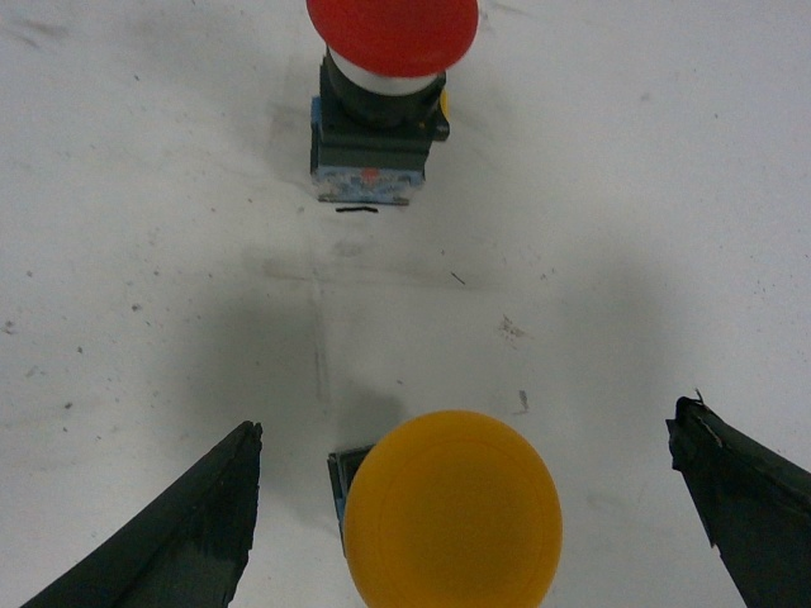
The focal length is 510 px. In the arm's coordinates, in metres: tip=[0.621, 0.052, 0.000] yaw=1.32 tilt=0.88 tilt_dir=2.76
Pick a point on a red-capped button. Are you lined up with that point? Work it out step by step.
Red-capped button: pixel (385, 90)
Spot straight below the gripper: (446, 423)
Offset right in the picture ≈ -0.014 m
Offset up in the picture ≈ 0.081 m
Picture right, in the arm's axes = (cos(yaw), sin(yaw)) = (cos(1.32), sin(1.32)) = (0.248, 0.969)
Picture up, in the arm's axes = (-sin(yaw), cos(yaw)) = (-0.969, 0.248)
Move = offset right · picture right + offset up · picture up = -0.014 · (0.248, 0.969) + 0.081 · (-0.969, 0.248) = (-0.082, 0.007) m
Goal = tip + move = (0.621, 0.052) + (-0.082, 0.007) = (0.539, 0.059) m
Distance to move = √((-0.082)² + 0.007²) = 0.082 m
Lined up (within 0.02 m)? 0.082 ≥ 0.02, so no
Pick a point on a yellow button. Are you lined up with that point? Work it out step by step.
Yellow button: pixel (453, 511)
Spot straight below the gripper: (446, 423)
Offset right in the picture ≈ -0.001 m
Offset up in the picture ≈ -0.016 m
Picture right, in the arm's axes = (cos(yaw), sin(yaw)) = (cos(1.32), sin(1.32)) = (0.248, 0.969)
Picture up, in the arm's axes = (-sin(yaw), cos(yaw)) = (-0.969, 0.248)
Move = offset right · picture right + offset up · picture up = -0.001 · (0.248, 0.969) + (-0.016) · (-0.969, 0.248) = (0.015, -0.005) m
Goal = tip + move = (0.621, 0.052) + (0.015, -0.005) = (0.636, 0.047) m
Distance to move = √(0.015² + (-0.005)²) = 0.016 m
Lined up (within 0.02 m)? 0.016 < 0.02, so yes
